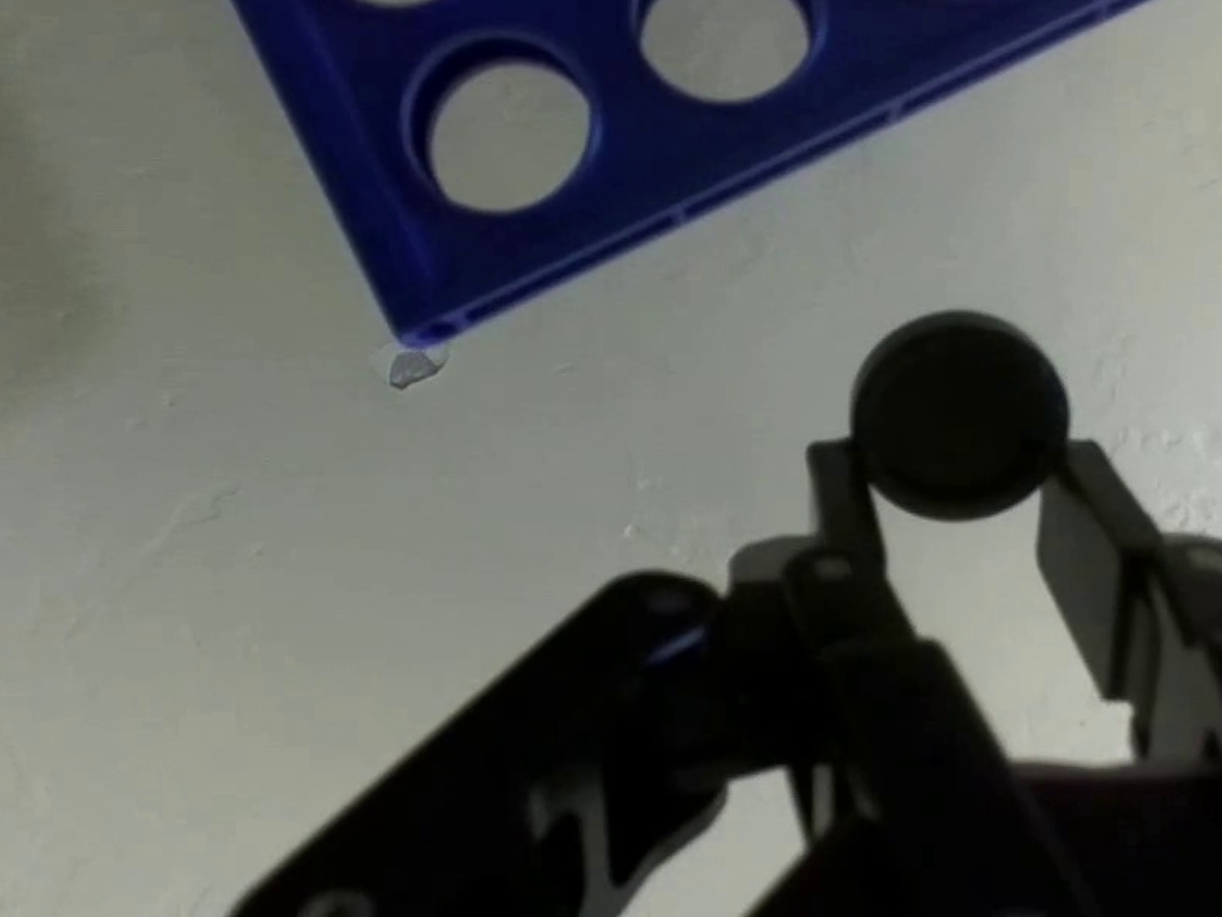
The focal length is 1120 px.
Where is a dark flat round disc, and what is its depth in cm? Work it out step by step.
Pixel: (959, 412)
Endpoints: (850, 416), (1068, 416)
Span in pixels = 1068 − 850 = 218 px
Actual span ≈ 3.2 cm
Depth = focal length × actual span ÷ span in pixels = 1120 × 3.2 ÷ 218 = 16.4 cm
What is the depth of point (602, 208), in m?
0.157
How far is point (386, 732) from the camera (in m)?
0.295
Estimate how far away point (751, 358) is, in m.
0.317
